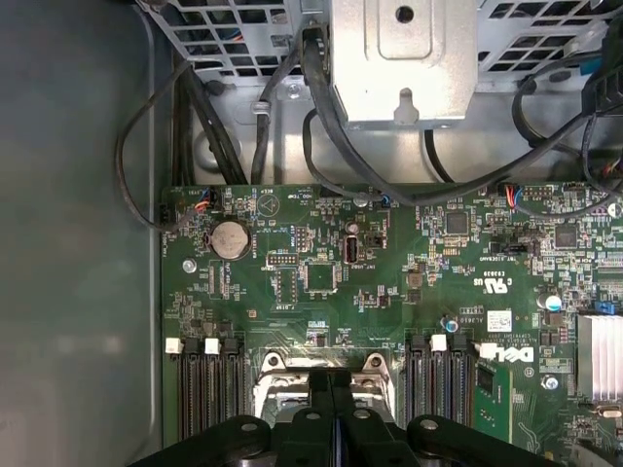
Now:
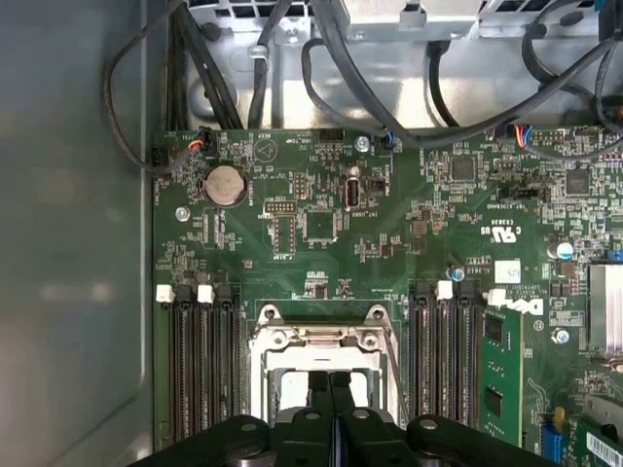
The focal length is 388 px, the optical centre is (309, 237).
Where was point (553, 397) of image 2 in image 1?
[543, 441]
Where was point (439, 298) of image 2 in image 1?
[433, 350]
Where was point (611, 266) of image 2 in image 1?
[597, 317]
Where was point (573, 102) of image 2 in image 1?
[562, 156]
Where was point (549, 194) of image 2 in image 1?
[539, 247]
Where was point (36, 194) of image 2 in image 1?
[57, 276]
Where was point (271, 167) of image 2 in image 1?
[273, 221]
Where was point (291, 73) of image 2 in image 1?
[293, 126]
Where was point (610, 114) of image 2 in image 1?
[596, 172]
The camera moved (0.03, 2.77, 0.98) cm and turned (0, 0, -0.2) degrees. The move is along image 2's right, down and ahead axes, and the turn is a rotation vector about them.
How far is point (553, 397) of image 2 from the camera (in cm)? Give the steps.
In image 1: (543, 441)
Lens distortion: small
With the camera's turn undone = (543, 441) rotated by (0, 0, 0.2) degrees = (542, 442)
Parallax in y = 442 - 397 = 45 px
Pixels from centre = 442 - 237 = 205 px
Depth = (focal length * move down - pixels from centre * move ahead) / parallax = (388 * 2.77 - 205 * 0.98) / 45 = (1074.76 - 200.9) / 45 = 873.86 / 45 = 19.4 cm
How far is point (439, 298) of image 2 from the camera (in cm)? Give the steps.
In image 1: (433, 350)
Lens distortion: small
With the camera's turn undone = (433, 350) rotated by (0, 0, 0.2) degrees = (433, 350)
Parallax in y = 350 - 298 = 52 px
Pixels from centre = 350 - 237 = 113 px
Depth = (focal length * move down - pixels from centre * move ahead) / parallax = (388 * 2.77 - 113 * 0.98) / 52 = (1074.76 - 110.74) / 52 = 964.02 / 52 = 18.5 cm
